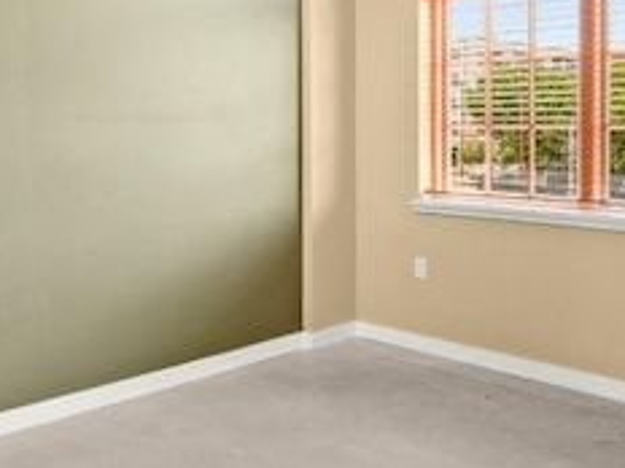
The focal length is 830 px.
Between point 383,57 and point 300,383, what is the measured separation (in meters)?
1.74

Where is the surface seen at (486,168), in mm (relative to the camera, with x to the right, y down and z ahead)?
(864, -343, 4158)

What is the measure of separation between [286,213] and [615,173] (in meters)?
1.61

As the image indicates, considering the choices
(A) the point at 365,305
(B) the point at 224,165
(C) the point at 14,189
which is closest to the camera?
(C) the point at 14,189

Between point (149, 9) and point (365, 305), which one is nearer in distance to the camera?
point (149, 9)

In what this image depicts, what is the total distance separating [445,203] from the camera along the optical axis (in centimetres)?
417

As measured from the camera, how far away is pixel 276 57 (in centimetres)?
414

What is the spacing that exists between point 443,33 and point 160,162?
1623 mm

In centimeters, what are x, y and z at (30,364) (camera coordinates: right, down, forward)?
(-111, 50, 333)

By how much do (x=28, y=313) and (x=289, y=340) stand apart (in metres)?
1.49

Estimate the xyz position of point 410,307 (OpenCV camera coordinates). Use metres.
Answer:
(0.51, 0.37, 4.43)

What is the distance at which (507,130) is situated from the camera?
4.04m

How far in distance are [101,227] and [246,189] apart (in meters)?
0.84

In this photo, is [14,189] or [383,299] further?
[383,299]

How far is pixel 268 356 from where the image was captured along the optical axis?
4.27 metres

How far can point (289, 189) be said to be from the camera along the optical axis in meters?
4.32

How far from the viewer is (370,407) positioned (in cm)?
358

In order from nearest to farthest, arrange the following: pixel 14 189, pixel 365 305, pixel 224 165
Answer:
1. pixel 14 189
2. pixel 224 165
3. pixel 365 305

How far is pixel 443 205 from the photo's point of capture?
417 centimetres

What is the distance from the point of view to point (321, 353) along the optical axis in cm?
436

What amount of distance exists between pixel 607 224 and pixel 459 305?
0.90 m

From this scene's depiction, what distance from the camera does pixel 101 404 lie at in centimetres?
357

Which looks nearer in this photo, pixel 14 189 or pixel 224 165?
pixel 14 189
